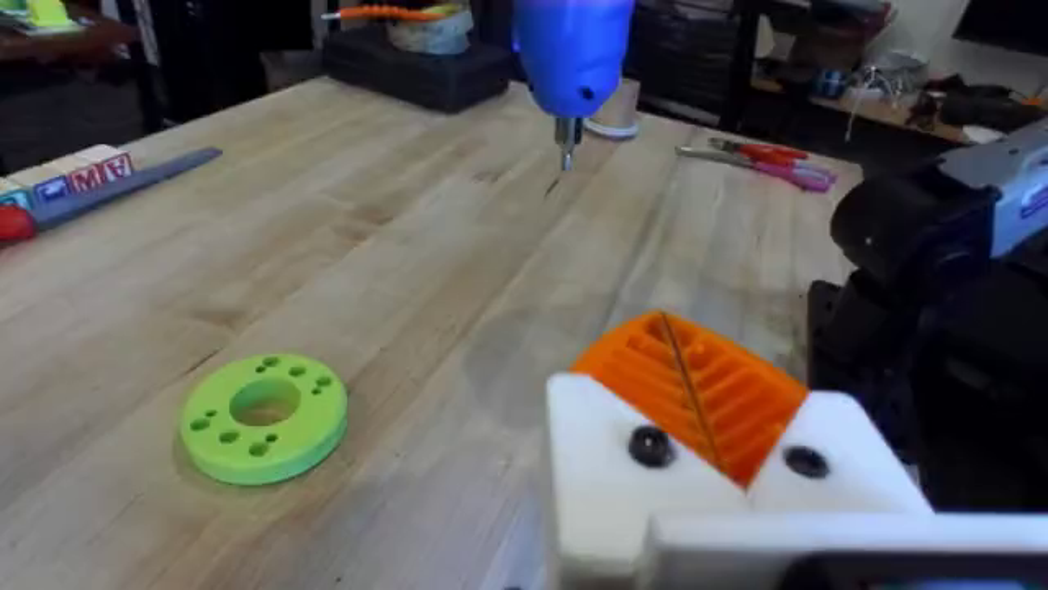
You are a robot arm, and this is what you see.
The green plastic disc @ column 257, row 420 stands 19mm high.
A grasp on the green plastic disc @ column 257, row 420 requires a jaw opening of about 87mm.
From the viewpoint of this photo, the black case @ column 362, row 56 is 825mm away.
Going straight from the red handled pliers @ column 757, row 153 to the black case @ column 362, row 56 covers 557mm.
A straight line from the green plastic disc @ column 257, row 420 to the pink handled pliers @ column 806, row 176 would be 695mm long.
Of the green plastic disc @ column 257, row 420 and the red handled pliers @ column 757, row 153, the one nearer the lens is the green plastic disc.
